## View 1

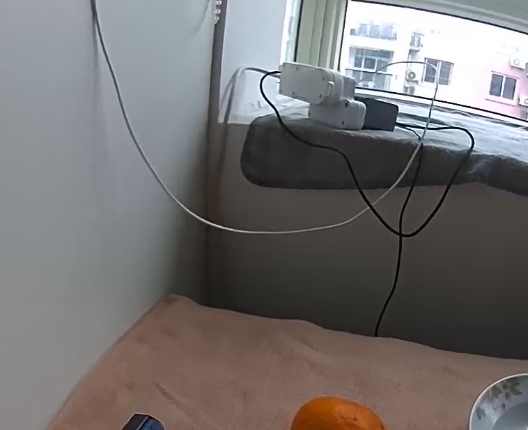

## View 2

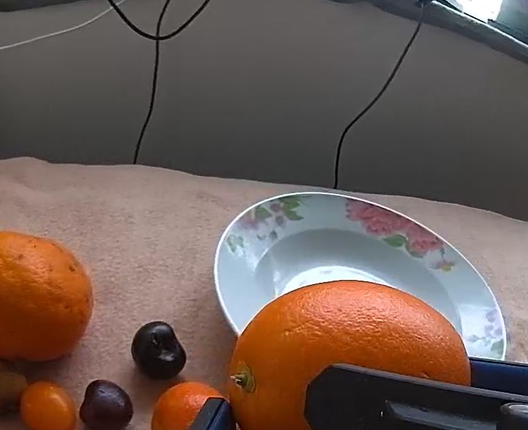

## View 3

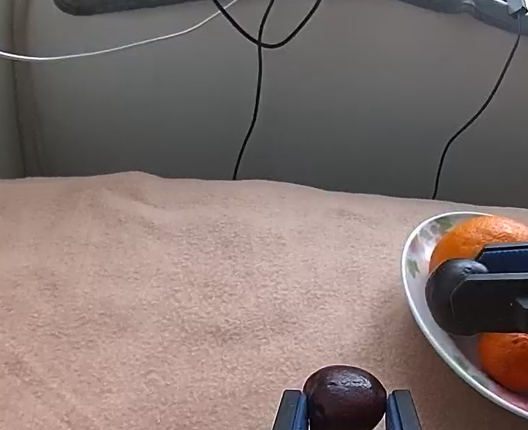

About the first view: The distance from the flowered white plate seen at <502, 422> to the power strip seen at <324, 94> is 430 mm.
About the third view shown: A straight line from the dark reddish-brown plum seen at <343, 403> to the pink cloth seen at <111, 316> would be 148 mm long.
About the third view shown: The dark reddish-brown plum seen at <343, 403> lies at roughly 106 mm from the camera.
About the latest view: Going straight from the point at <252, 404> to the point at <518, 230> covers 159 mm.
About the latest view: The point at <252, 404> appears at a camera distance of 180 mm.
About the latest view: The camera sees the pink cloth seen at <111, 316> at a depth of 213 mm.
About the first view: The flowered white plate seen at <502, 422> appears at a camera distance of 291 mm.
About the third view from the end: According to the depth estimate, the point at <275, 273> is 607 mm from the camera.
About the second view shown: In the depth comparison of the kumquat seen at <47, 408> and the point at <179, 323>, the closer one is the kumquat seen at <47, 408>.
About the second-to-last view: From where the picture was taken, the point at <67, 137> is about 457 mm away.
